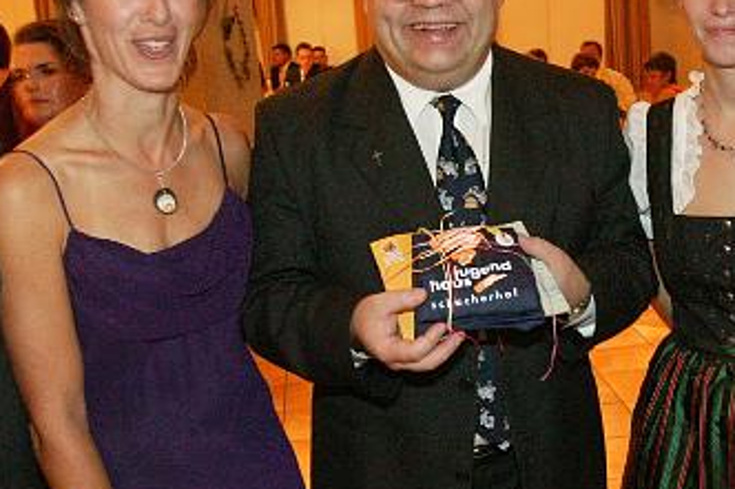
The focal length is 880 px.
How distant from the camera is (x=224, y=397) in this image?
6.64 feet

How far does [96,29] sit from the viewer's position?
1.86 m

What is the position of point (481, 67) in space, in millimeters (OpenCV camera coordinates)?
(270, -423, 2077)

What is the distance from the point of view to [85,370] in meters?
1.92

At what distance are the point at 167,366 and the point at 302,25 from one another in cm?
1529

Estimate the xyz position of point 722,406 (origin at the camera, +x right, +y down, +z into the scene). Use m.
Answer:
(0.90, 0.40, 2.31)

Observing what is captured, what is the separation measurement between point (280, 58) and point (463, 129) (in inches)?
448

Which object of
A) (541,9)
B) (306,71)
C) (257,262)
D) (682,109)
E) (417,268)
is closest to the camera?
(417,268)

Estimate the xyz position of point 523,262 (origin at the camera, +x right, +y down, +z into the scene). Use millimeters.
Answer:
(292, 30, 1675)

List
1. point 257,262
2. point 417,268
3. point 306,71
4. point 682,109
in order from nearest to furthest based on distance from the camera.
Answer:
point 417,268, point 257,262, point 682,109, point 306,71

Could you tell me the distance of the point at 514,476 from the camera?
217 cm

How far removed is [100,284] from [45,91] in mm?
2808

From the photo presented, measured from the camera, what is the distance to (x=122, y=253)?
186 centimetres

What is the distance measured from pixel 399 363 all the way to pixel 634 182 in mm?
1161

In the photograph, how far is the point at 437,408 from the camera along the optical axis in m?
2.00

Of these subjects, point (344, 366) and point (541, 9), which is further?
point (541, 9)

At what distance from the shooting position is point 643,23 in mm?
13428

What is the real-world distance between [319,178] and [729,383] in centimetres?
118

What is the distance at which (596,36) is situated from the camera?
1417cm

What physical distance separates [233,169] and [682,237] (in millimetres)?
1185

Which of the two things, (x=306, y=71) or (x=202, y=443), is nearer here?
(x=202, y=443)

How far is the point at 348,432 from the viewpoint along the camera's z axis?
209cm

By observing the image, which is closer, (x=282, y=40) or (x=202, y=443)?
(x=202, y=443)
